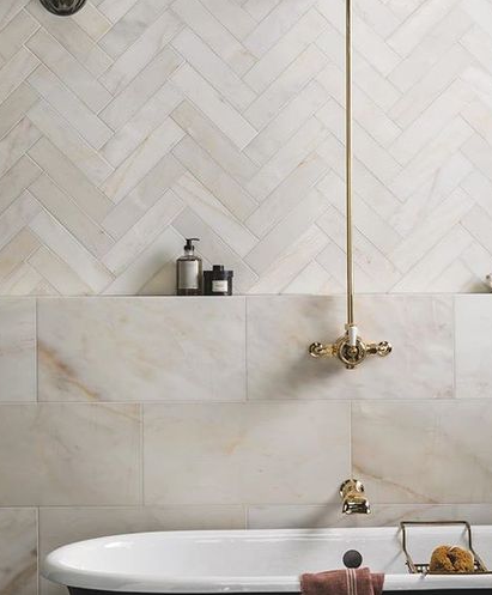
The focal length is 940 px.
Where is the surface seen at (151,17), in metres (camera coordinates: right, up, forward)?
(-0.30, 0.88, 2.96)

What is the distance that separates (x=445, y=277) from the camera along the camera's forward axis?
9.79 feet

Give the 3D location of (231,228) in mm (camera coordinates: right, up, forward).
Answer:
(-45, 219, 2962)

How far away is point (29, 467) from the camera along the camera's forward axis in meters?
2.88

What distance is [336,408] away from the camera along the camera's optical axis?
9.51 feet

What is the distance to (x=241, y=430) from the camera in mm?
2891

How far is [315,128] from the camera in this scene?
2965 mm

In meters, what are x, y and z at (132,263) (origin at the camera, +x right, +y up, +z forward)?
(-0.36, 0.11, 2.96)

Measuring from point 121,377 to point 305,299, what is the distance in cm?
62

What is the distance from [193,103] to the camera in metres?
2.96

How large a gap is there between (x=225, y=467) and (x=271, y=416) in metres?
0.21

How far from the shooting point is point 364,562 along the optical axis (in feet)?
9.08

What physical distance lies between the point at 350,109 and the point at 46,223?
100 centimetres

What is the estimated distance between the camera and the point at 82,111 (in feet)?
9.68

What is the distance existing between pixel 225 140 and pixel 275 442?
955 mm

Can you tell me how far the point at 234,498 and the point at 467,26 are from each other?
65.1 inches

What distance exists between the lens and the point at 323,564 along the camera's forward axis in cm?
277

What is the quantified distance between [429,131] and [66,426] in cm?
146
